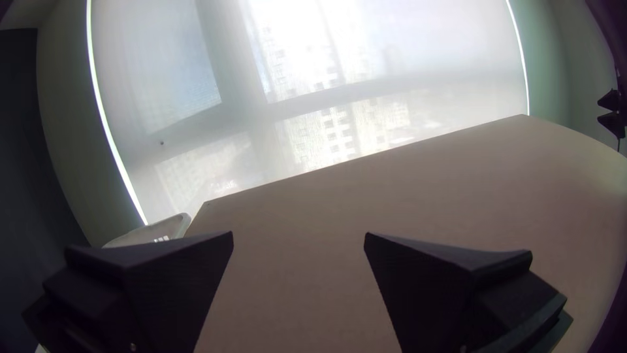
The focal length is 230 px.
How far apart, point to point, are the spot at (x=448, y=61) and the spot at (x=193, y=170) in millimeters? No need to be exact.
972
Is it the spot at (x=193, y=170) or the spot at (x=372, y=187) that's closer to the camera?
spot at (x=372, y=187)
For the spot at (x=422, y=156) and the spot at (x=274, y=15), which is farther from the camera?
spot at (x=274, y=15)
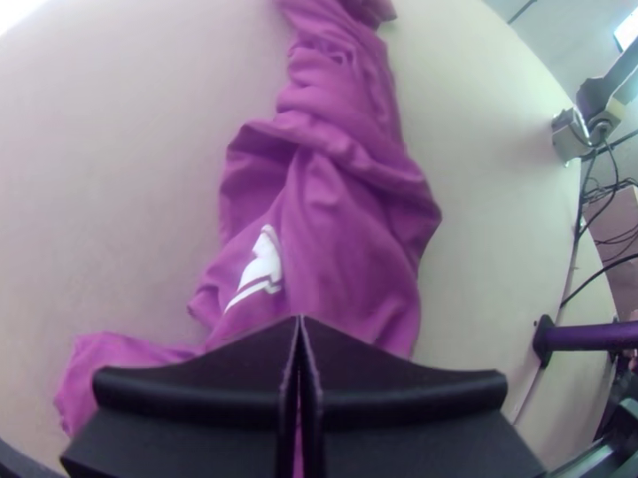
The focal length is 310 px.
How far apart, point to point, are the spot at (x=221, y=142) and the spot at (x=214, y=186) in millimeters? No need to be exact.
35
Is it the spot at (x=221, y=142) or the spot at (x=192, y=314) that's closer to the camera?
spot at (x=192, y=314)
